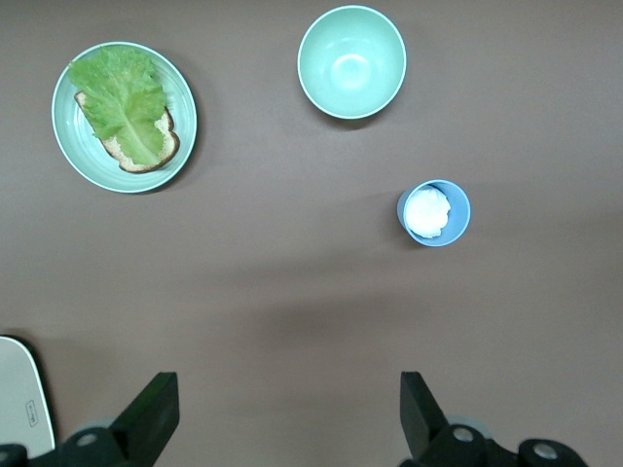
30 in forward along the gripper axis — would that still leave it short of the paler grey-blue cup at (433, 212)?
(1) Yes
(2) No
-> (2) No
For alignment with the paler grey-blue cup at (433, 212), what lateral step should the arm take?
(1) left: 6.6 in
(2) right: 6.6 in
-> (2) right: 6.6 in
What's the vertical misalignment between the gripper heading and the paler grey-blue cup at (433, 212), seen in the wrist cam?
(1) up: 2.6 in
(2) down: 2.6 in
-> (1) up: 2.6 in
